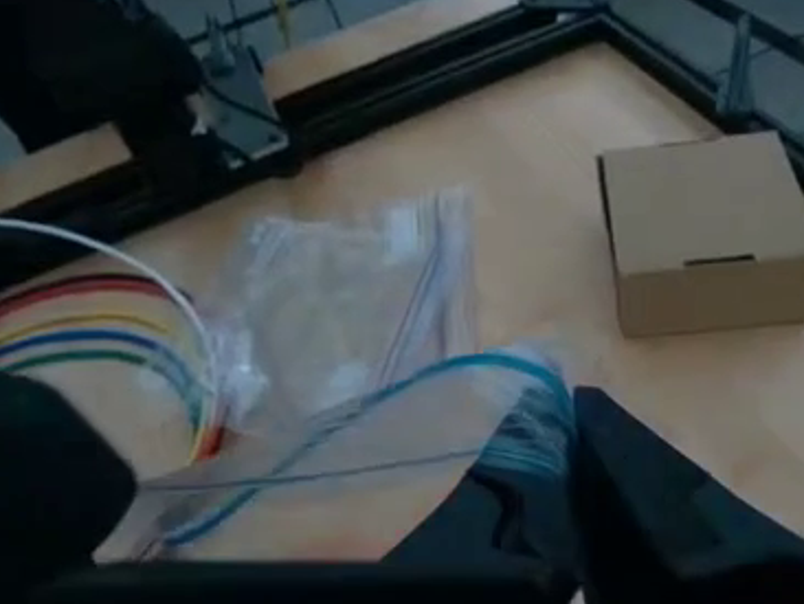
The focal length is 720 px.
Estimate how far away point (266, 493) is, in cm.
37.6
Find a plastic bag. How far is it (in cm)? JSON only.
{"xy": [343, 299], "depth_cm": 45.7}
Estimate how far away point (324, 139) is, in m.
0.568
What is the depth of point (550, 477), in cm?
7.4
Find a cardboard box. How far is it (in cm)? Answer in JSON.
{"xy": [715, 244], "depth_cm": 37.1}
